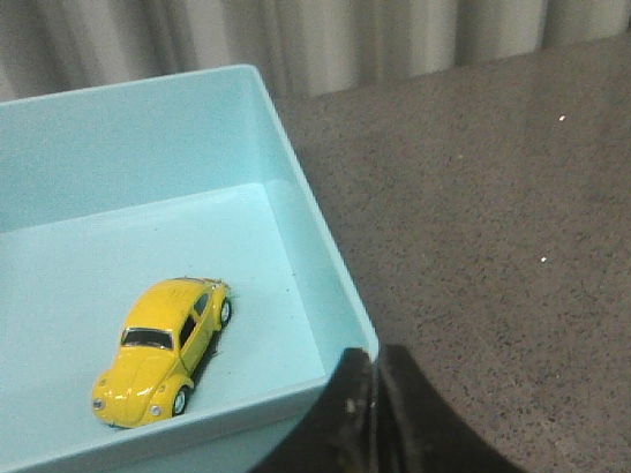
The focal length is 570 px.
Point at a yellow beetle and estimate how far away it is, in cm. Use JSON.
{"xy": [173, 322], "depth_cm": 30.7}
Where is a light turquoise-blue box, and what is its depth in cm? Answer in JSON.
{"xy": [142, 184], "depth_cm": 45.7}
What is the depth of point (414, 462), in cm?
7.1
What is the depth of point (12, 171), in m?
0.420
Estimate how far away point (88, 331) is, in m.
0.359
